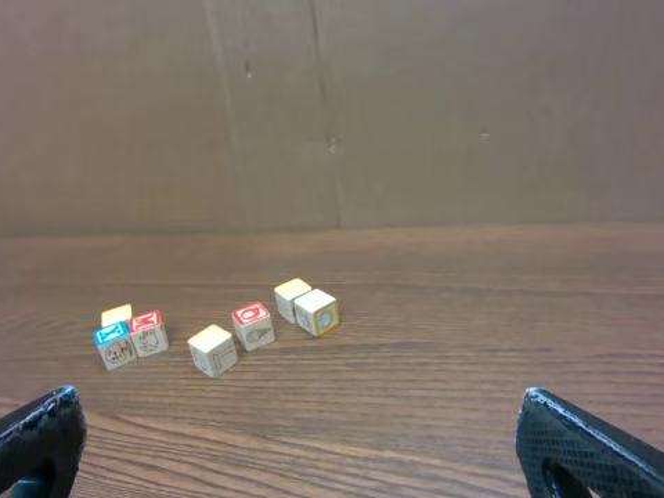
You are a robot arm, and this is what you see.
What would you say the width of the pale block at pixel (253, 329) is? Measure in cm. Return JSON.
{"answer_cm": 3.3}
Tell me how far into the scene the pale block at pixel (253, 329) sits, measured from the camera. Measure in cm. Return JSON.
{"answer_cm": 41.8}
